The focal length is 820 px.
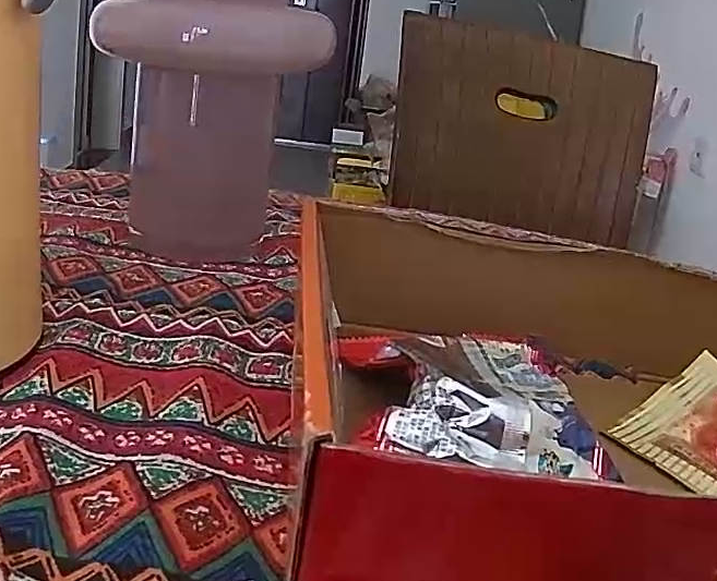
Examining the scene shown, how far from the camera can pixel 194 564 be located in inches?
9.30

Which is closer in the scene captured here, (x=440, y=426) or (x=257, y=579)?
(x=257, y=579)

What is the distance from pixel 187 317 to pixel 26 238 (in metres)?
0.10

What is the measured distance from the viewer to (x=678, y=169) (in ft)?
6.66

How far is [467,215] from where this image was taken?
4.038ft

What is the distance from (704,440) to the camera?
36.5cm

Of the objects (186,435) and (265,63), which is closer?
(186,435)

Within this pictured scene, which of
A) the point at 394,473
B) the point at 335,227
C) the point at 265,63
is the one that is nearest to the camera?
the point at 394,473

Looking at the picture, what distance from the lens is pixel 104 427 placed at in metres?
0.30

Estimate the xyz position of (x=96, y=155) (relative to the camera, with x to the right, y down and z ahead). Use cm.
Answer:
(-117.4, -64.2, 357.3)

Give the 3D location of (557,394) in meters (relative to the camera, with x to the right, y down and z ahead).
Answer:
(0.077, 0.038, 0.306)

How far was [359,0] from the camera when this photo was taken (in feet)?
14.90

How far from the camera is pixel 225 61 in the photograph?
45.1 cm

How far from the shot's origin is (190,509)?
10.23 inches

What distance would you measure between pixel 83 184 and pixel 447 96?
2.305ft

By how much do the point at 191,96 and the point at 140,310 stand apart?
13.7cm

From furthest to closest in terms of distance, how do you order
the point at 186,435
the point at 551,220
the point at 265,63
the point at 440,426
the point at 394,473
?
the point at 551,220
the point at 265,63
the point at 186,435
the point at 440,426
the point at 394,473

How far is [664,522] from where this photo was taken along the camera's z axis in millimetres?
194

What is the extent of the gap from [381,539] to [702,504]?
3.31 inches

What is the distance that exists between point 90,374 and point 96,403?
0.03m

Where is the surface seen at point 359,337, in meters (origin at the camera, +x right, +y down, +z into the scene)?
(0.001, 0.023, 0.403)

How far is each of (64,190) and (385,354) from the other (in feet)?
1.23

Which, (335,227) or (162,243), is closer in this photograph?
(335,227)
